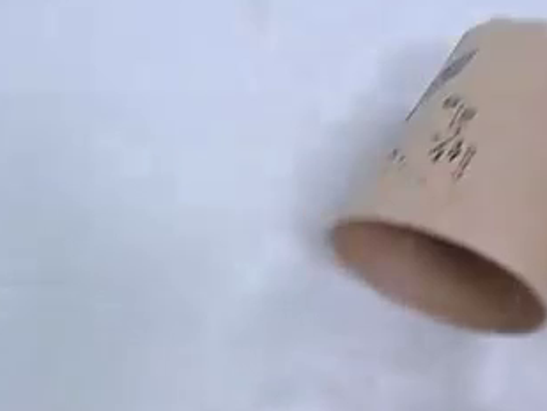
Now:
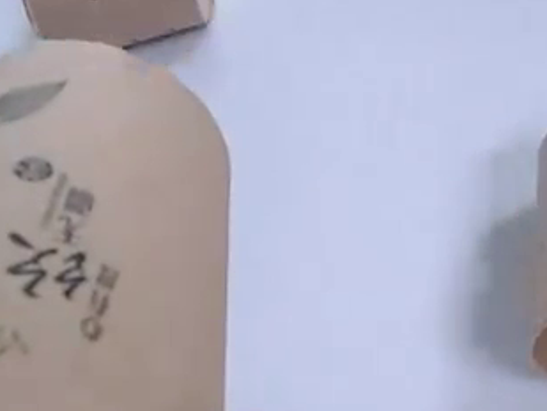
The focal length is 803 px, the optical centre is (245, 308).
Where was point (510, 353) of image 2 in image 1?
out of view
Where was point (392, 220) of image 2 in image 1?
hidden
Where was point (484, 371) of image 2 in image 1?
out of view
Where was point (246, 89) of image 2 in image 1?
out of view
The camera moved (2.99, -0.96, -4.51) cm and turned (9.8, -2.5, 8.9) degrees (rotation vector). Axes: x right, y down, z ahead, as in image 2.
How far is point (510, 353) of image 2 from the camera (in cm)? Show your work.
Match in image 1: out of view, so can't triangulate
Depth by eye ~ 30.1 cm
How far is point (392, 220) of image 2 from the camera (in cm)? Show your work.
Match in image 1: hidden, so can't triangulate
Depth by eye ~ 33.2 cm
